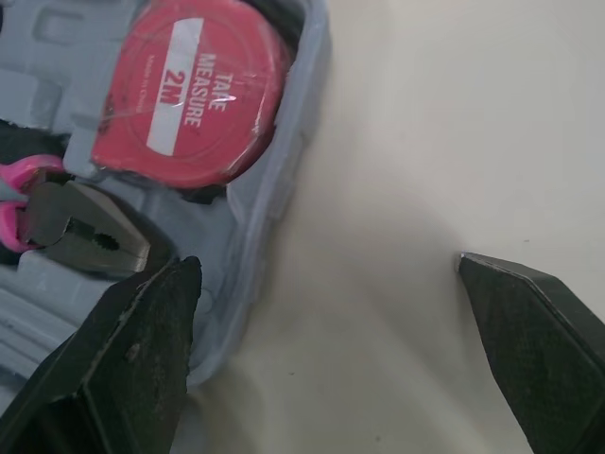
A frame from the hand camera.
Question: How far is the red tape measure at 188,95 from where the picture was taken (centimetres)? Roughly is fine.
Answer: ~10 centimetres

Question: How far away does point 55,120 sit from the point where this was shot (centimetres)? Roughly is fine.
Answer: ~13 centimetres

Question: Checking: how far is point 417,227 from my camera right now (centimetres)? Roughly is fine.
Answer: ~10 centimetres

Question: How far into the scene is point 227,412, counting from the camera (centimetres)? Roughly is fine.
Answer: ~11 centimetres

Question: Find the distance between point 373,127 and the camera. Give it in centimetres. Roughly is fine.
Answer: ~11 centimetres

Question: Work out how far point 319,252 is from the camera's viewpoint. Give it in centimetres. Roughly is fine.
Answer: ~11 centimetres

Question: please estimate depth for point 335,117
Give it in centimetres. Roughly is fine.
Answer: ~11 centimetres

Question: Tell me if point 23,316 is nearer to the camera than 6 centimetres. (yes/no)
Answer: no

